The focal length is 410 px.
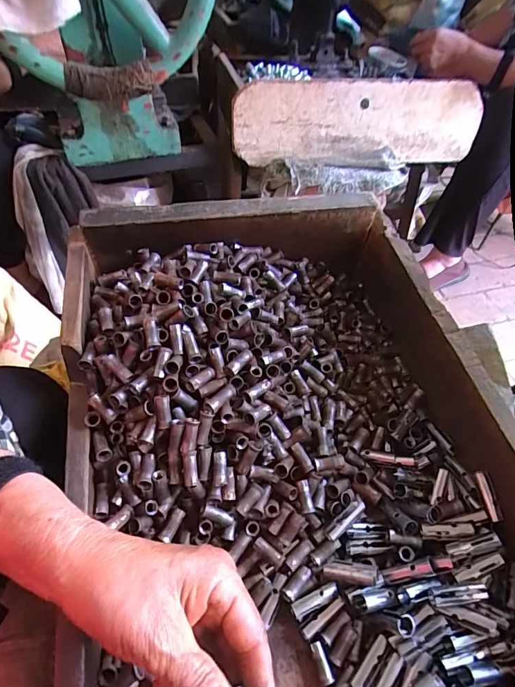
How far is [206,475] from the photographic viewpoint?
12.30 inches

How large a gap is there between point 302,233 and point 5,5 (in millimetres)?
506

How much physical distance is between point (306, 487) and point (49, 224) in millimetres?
730

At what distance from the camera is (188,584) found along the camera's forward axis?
0.212 metres

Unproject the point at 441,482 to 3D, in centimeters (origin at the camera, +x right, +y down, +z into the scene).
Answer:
(15.2, 11.4, 33.6)

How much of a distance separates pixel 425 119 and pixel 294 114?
0.272 metres

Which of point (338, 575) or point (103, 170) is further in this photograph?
point (103, 170)

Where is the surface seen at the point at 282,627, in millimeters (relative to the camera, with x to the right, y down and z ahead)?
(18, 207, 296)

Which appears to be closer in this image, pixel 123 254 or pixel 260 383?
pixel 260 383

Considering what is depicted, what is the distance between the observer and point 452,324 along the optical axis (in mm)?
362

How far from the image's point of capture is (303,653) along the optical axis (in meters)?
0.289

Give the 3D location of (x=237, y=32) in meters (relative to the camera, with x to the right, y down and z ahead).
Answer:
(-0.067, -1.029, 1.345)

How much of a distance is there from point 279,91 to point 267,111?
3.7 cm

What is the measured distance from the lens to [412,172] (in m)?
1.048

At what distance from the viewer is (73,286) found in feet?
1.161

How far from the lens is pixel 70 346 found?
0.325m

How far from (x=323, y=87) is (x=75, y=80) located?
42.0cm

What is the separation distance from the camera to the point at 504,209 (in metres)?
1.167

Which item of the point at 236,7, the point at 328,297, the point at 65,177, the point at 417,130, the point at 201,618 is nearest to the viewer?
the point at 201,618

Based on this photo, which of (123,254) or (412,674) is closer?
(412,674)

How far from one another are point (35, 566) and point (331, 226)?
1.261 ft

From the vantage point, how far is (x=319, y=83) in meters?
0.736

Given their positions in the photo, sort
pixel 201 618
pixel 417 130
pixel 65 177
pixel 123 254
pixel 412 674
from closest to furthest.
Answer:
pixel 201 618 → pixel 412 674 → pixel 123 254 → pixel 65 177 → pixel 417 130
